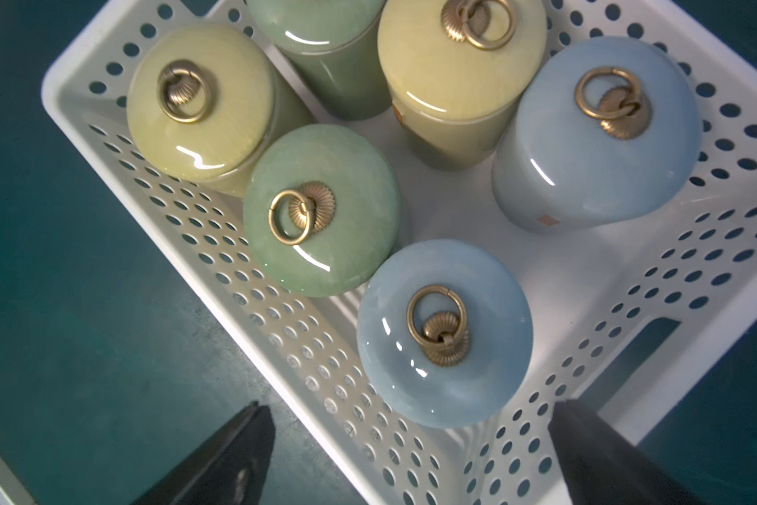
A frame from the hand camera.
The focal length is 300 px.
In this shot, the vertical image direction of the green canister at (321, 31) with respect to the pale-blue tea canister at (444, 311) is up.
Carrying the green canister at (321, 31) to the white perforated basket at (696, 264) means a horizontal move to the right in the frame.
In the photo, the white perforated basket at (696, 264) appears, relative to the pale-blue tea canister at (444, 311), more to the right.
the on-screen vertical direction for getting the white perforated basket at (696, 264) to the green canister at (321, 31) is up
